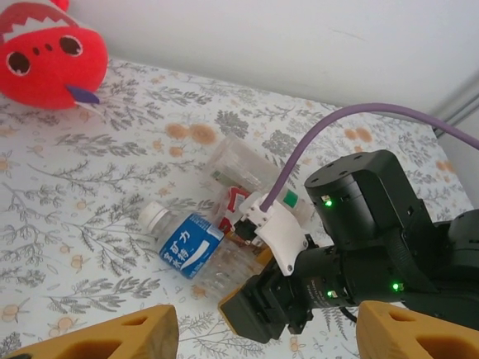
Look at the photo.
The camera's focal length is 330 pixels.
If this image were projected onto a see-through screen, is the white cap located at (x=153, y=212) on the left or right for viewers behind the screen?
right
If the arm jogs its gripper a bit to the right in the camera image, does that move it toward or away from the white cap located at (x=153, y=212)?
away from
